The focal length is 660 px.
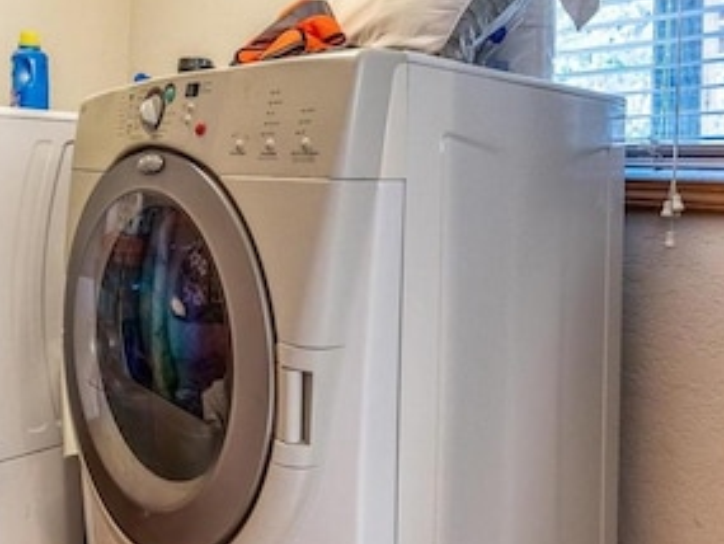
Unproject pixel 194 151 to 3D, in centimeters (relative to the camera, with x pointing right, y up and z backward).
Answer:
(-23, 17, -86)

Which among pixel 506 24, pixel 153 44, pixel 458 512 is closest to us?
pixel 458 512

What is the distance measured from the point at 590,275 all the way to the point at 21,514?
1535 mm

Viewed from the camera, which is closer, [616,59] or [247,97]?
[247,97]

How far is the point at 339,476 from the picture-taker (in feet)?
2.61

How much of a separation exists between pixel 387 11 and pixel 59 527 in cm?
166

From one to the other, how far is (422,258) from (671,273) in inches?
25.0

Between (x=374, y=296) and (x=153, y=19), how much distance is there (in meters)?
2.04

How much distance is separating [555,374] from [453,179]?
395 mm

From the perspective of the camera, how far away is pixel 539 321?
1.05 metres

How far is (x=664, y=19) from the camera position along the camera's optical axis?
1255 millimetres

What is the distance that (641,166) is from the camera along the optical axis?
1.31 metres

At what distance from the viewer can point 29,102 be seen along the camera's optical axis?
6.67 ft

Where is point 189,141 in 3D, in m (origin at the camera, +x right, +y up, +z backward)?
(-0.24, 0.18, -0.87)

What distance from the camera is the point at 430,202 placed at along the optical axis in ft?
2.70

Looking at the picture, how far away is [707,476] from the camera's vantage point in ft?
4.21

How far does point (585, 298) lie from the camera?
115 cm

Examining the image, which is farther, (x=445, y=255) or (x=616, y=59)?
(x=616, y=59)

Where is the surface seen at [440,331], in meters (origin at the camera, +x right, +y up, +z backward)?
(0.09, -0.07, -0.87)

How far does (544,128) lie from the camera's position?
1010 mm

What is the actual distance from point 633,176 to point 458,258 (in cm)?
58

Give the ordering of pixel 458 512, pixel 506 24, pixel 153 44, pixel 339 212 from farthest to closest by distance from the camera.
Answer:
1. pixel 153 44
2. pixel 506 24
3. pixel 458 512
4. pixel 339 212

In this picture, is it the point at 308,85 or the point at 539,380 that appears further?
the point at 539,380
